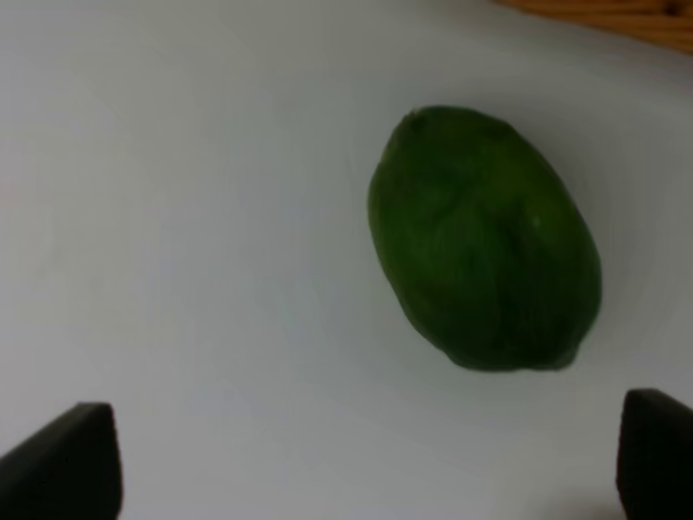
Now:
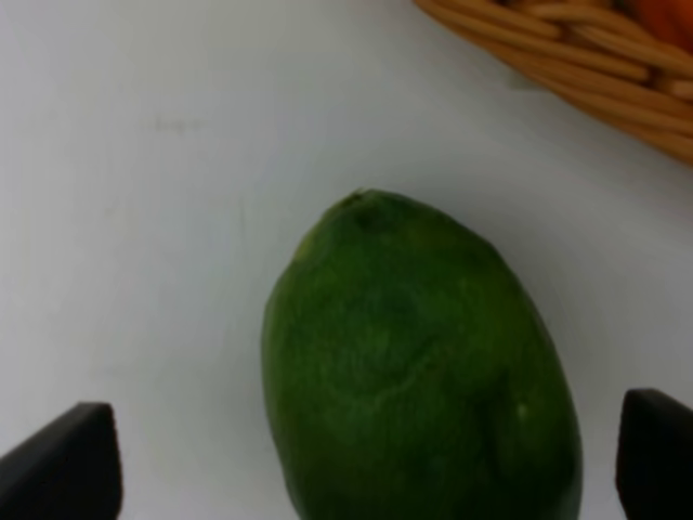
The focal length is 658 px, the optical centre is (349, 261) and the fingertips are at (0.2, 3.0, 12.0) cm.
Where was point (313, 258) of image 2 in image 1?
[389, 158]
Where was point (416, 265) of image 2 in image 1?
[452, 144]
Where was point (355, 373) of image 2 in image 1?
[422, 217]
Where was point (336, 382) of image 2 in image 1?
[413, 226]
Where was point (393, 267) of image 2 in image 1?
[437, 149]
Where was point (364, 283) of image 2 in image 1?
[420, 163]
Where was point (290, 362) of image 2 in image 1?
[383, 223]
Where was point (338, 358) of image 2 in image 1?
[411, 211]
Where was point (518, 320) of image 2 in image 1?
[528, 163]
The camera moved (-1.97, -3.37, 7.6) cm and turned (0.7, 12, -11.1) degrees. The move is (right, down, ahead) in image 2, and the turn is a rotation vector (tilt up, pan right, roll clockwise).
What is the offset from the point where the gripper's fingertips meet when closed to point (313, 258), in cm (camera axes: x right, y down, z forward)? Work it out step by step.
In image 1: (389, 158)
Lens distortion: small
Without the rotation = (389, 158) rotated by (-0.7, -12, 11.1) degrees = (270, 162)
Disparity in y = 162 - 258 = -96 px
Pixels from centre = 162 - 261 = -99 px
Depth = (focal length * move down - pixels from centre * move ahead) / disparity = (658 * (-3.37) - (-99) * 7.6) / (-96) = (-2217.46 - (-752.4)) / (-96) = -1465.06 / (-96) = 15.3 cm
Right of the camera = (x - centre x) * depth / focal length = (313 - 349) * 15.3 / 658 = -0.8 cm
Down from the camera = (y - centre y) * depth / focal length = (258 - 261) * 15.3 / 658 = -0.1 cm
Offset = (right, down, depth) - fingertips = (-0.8, -0.1, 15.3) - (0.2, 3.0, 12.0) = (-1.0, -3.1, 3.3) cm
Would closing now pinch that exact spot? no
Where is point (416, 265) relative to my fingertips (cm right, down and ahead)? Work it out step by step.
In image 1: (452, 144)
Lens distortion: small
Without the rotation = (452, 144) rotated by (-0.7, -12, 11.1) degrees = (334, 162)
Disparity in y = 162 - 265 = -103 px
Pixels from centre = 162 - 261 = -99 px
Depth = (focal length * move down - pixels from centre * move ahead) / disparity = (658 * (-3.37) - (-99) * 7.6) / (-103) = (-2217.46 - (-752.4)) / (-103) = -1465.06 / (-103) = 14.2 cm
Right of the camera = (x - centre x) * depth / focal length = (416 - 349) * 14.2 / 658 = 1.4 cm
Down from the camera = (y - centre y) * depth / focal length = (265 - 261) * 14.2 / 658 = 0.1 cm
Offset = (right, down, depth) - fingertips = (1.4, 0.1, 14.2) - (0.2, 3.0, 12.0) = (1.2, -2.9, 2.2) cm
Would closing now pinch that exact spot? no
